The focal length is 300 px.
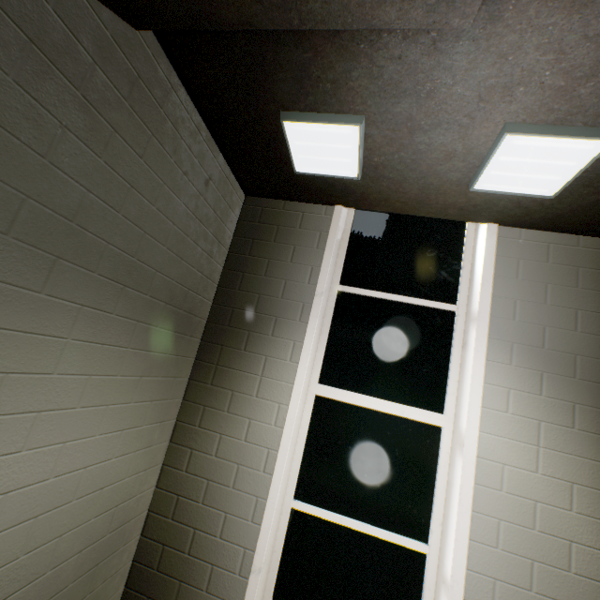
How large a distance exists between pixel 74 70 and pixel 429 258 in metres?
2.58

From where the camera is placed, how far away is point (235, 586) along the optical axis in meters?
2.08

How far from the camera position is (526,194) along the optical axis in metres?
1.96

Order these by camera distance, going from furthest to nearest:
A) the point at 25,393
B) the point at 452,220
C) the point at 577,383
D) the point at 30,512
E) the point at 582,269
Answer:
the point at 452,220 > the point at 582,269 > the point at 577,383 > the point at 30,512 > the point at 25,393

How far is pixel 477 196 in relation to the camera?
2166 millimetres

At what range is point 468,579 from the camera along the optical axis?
189 centimetres

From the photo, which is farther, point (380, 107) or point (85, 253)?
point (380, 107)

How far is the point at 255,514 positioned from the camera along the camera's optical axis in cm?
218

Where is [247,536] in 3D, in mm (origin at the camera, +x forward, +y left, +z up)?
(2146, 372, -1694)

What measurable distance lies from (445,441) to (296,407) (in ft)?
3.74

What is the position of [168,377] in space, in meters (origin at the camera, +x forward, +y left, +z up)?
(2.24, 0.98, -0.58)

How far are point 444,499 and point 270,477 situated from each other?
1262 mm

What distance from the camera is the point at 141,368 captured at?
76.2 inches

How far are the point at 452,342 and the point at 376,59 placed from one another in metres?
2.00

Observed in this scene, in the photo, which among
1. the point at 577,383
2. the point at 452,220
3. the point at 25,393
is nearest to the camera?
the point at 25,393

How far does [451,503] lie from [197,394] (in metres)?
2.03

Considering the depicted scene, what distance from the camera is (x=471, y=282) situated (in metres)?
2.48

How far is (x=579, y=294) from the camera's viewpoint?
221cm

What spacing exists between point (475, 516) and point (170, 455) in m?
2.23

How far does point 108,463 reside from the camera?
5.93ft

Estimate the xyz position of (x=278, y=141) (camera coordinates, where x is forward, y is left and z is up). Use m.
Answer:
(2.10, 0.15, 1.11)

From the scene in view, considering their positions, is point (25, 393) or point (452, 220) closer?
point (25, 393)
